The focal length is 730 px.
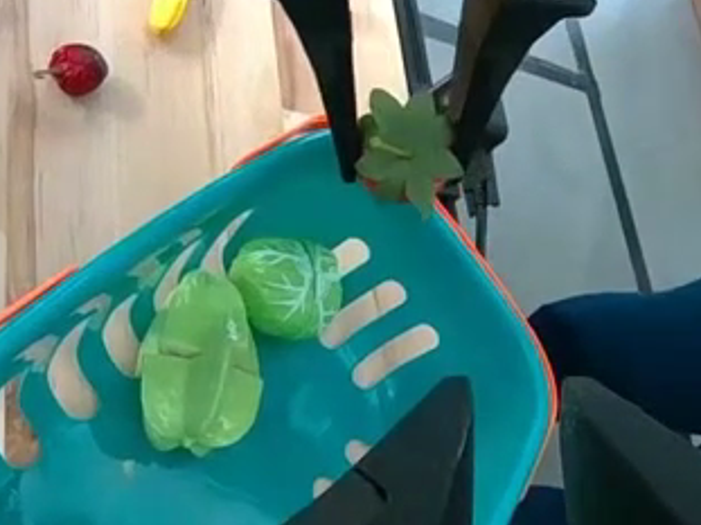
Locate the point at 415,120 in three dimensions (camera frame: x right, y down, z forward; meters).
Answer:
(0.022, -0.047, 0.242)

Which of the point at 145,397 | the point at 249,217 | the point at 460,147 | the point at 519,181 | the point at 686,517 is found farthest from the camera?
the point at 519,181

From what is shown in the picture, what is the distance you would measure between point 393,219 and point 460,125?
0.329 ft

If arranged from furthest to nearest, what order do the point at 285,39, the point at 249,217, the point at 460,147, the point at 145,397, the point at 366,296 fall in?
the point at 285,39
the point at 366,296
the point at 249,217
the point at 145,397
the point at 460,147

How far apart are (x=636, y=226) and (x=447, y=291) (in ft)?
6.621

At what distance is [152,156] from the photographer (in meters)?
0.368

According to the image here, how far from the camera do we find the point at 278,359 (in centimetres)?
36.0

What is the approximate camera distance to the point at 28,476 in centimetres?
28.9

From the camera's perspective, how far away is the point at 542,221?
191.0 cm

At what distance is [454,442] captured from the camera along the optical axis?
8.0 centimetres

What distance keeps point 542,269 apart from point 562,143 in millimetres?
475

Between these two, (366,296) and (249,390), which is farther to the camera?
(366,296)

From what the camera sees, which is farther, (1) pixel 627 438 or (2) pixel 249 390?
(2) pixel 249 390

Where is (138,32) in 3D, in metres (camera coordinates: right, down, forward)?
(-0.103, -0.115, 0.388)

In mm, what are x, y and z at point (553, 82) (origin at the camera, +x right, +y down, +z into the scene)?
(624, -552, 2187)

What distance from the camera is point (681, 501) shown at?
63mm

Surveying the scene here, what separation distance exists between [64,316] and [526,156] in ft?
6.141

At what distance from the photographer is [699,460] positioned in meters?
0.073

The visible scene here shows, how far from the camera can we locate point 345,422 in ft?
1.213

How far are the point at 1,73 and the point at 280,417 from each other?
0.638 feet

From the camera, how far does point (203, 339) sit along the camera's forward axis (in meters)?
0.299

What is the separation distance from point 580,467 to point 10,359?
170mm

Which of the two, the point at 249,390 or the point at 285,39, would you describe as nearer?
the point at 249,390
